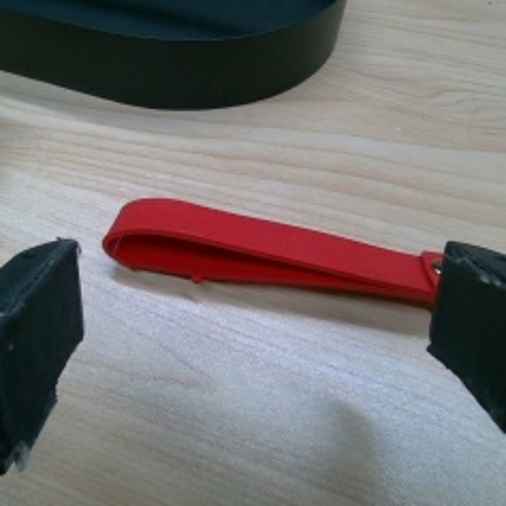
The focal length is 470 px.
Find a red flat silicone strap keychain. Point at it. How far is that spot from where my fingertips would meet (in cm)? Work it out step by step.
Where the fingertips would meet: at (255, 276), depth ≈ 11.2 cm
Red flat silicone strap keychain: at (270, 253), depth ≈ 12.5 cm
Ahead = object depth - fingertip depth = 12.5 - 11.2 = 1.3 cm
Right of the fingertips ≈ 0.5 cm
Down from the fingertips ≈ -0.6 cm
Total distance = √(ahead² + right² + down²) = √(1.3² + 0.5² + (-0.6)²) = 1.5 cm
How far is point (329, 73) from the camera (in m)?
0.21
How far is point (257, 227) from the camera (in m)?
0.13
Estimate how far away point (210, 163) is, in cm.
16.9
